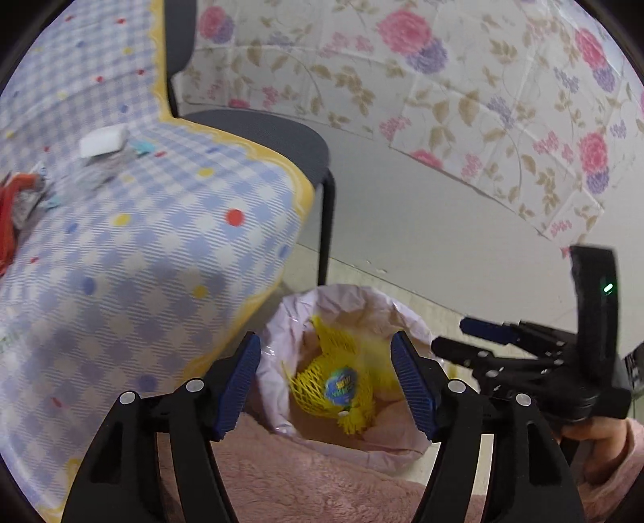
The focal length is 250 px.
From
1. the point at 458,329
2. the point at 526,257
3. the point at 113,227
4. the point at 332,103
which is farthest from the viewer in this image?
the point at 458,329

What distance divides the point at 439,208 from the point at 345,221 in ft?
0.860

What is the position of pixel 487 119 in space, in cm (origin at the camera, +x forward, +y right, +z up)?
(35.0, 33.2, 31.5)

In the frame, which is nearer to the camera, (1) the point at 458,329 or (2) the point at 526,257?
(2) the point at 526,257

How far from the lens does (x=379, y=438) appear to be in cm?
32.9

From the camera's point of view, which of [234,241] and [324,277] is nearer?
[234,241]

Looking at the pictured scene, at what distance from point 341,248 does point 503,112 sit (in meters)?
0.592

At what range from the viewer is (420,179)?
1.683 ft

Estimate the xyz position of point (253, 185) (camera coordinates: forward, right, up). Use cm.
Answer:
(19.9, -6.1, 7.7)

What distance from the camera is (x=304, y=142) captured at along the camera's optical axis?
0.891ft

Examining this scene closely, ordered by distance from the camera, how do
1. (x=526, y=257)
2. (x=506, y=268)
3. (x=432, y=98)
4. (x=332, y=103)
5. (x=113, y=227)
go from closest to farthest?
1. (x=113, y=227)
2. (x=432, y=98)
3. (x=332, y=103)
4. (x=526, y=257)
5. (x=506, y=268)

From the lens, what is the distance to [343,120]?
482mm

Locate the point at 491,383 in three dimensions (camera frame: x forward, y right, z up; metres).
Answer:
(0.110, 0.097, -0.064)

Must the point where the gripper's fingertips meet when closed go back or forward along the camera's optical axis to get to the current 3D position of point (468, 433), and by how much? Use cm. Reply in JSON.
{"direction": "back", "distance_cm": 8.1}

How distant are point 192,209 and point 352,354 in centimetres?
32.7

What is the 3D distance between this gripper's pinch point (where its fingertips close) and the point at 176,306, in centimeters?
10.1

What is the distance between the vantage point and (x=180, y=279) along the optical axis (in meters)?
0.147

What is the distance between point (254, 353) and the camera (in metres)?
0.110

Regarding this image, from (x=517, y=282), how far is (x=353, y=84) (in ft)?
2.247

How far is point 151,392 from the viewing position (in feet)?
0.446

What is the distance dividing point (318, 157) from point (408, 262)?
510 millimetres

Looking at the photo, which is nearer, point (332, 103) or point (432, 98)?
point (432, 98)

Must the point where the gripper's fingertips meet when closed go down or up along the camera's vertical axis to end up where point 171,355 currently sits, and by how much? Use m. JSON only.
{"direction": "down", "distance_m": 0.024}

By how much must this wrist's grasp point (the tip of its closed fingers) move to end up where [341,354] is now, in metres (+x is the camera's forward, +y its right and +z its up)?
(0.266, 0.028, -0.098)

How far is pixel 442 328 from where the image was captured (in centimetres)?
71.1

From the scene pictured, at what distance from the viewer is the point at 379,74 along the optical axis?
0.375 meters

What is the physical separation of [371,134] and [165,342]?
0.538 meters
